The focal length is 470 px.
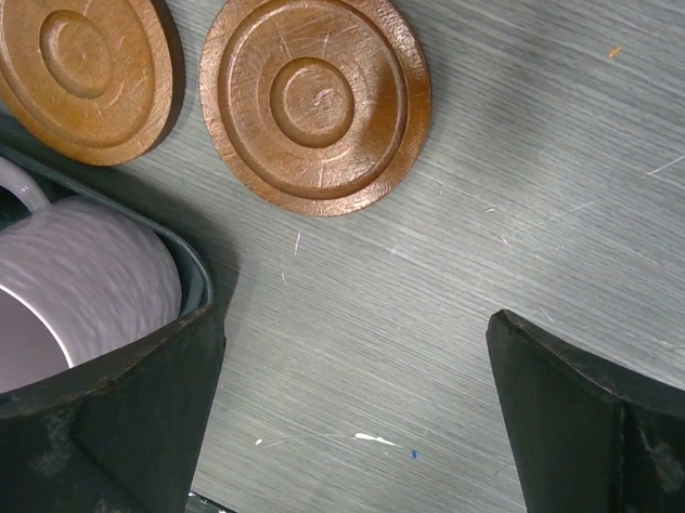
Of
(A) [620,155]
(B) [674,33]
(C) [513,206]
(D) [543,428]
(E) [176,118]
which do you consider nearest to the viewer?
(D) [543,428]

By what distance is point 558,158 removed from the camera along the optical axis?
0.206 metres

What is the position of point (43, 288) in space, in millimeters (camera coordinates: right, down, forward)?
(-135, 15, 217)

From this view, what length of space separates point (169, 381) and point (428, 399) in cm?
21.0

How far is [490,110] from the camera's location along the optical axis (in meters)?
0.204

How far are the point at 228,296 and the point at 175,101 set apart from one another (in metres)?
0.116

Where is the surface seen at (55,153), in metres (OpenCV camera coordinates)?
(-0.163, -0.059, 0.274)

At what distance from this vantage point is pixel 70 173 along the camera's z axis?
0.278 metres

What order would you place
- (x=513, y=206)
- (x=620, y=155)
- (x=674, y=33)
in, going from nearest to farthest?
(x=674, y=33) → (x=620, y=155) → (x=513, y=206)

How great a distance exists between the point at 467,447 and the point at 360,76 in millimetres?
234

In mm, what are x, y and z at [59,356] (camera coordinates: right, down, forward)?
(-163, 58, 276)

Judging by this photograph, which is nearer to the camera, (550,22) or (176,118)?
(550,22)

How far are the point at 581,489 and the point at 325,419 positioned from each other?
0.820ft

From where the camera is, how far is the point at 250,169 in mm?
237

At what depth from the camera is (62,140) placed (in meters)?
0.258

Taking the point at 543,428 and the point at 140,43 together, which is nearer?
the point at 543,428

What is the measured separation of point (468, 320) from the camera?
0.255 m

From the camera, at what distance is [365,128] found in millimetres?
215

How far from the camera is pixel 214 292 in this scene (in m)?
0.263

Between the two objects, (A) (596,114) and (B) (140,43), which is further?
(B) (140,43)

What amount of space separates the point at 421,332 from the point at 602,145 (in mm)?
133

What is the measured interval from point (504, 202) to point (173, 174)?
0.176 metres

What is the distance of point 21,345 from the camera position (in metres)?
0.273
